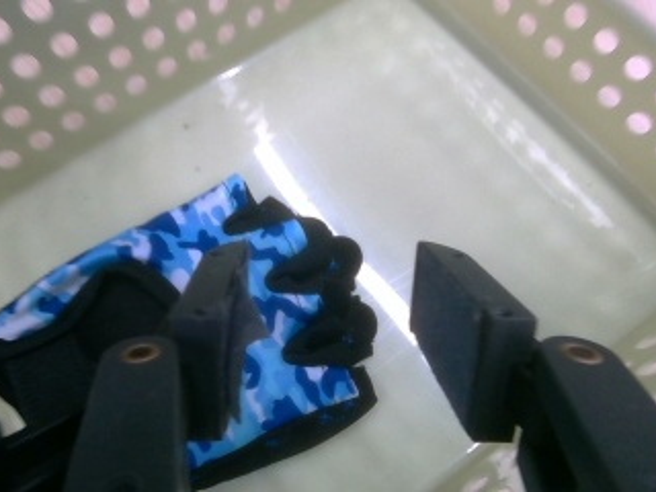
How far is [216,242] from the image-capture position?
0.523 feet

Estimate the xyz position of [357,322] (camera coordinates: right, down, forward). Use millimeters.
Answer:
(10, 27, 160)

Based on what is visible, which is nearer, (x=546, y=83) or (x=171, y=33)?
(x=171, y=33)

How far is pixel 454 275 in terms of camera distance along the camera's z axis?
85 mm

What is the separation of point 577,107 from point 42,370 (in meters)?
0.23

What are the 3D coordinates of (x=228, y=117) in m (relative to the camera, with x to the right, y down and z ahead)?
(-0.046, -0.059, 0.203)

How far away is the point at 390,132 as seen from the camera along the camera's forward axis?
0.20 metres

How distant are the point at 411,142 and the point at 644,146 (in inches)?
3.54

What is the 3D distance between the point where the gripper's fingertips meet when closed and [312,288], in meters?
0.04

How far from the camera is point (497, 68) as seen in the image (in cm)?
21.4

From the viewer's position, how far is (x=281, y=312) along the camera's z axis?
0.15 m

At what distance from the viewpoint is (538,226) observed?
19.1 centimetres

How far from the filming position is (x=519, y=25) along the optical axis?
0.20 meters

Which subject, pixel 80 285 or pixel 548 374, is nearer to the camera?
pixel 548 374

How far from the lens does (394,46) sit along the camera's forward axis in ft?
0.71

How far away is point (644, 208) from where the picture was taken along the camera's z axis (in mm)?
195

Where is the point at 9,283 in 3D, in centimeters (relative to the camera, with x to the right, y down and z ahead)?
(-13.4, 1.6, 17.6)

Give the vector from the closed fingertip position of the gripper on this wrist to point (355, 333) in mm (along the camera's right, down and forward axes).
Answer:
(10, 24, 45)

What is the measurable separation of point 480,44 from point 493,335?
188 millimetres

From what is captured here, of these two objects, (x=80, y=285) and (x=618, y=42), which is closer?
(x=80, y=285)

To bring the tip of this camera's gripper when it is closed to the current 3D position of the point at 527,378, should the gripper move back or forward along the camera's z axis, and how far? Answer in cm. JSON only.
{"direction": "back", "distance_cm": 4.0}

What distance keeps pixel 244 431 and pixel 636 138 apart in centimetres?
18.8

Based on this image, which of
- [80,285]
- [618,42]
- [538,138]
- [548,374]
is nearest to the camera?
[548,374]

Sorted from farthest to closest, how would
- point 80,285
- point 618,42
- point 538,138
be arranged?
point 538,138
point 618,42
point 80,285

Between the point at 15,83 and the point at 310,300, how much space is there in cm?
13.1

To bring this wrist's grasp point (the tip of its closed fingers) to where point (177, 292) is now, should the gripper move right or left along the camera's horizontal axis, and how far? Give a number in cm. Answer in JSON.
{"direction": "left", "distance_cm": 5.0}

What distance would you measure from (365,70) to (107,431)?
0.20 m
